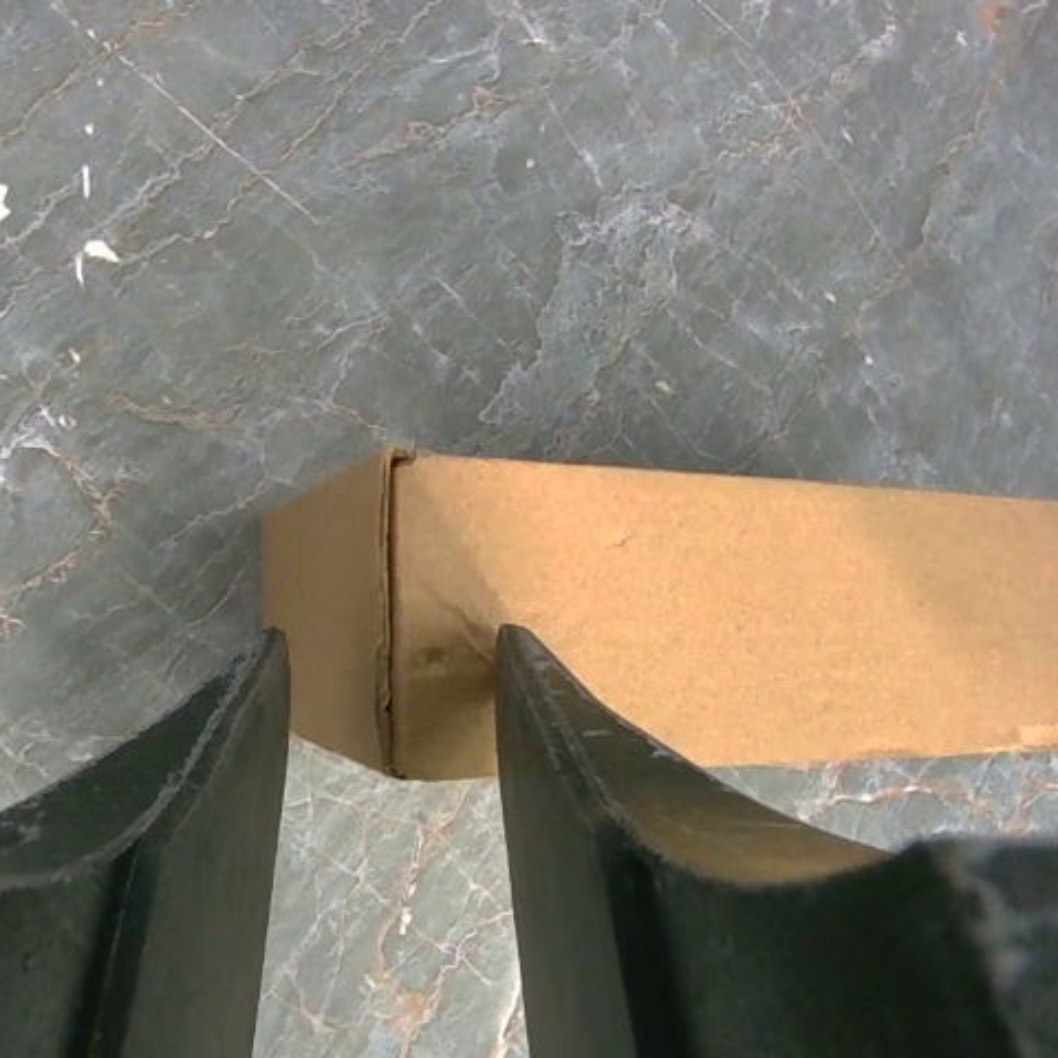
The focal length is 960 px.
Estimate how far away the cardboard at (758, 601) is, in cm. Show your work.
True span ≈ 4.9 cm
Edge pixels: (753, 478), (765, 763)
Span in the image = √((765 - 753)² + (763 - 478)²) = 285 px
Depth = focal length × true span / span in the image = 960 × 4.9 / 285 = 16.5 cm
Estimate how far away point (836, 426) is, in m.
0.297
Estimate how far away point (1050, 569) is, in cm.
18.8
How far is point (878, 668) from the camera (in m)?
0.170
